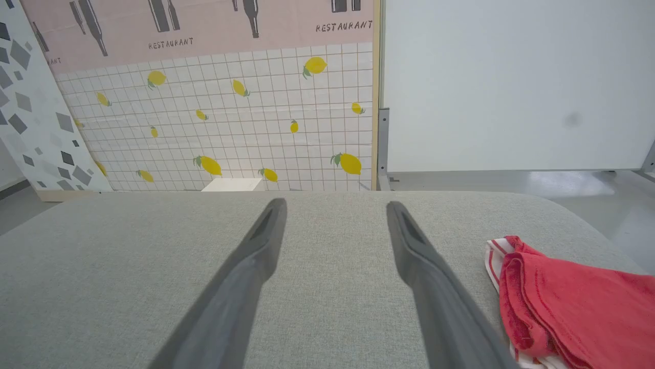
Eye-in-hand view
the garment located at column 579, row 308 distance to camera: 23cm
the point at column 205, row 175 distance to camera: 112cm
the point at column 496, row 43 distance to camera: 91cm
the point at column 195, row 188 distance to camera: 116cm
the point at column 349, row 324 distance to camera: 25cm
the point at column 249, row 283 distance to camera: 7cm
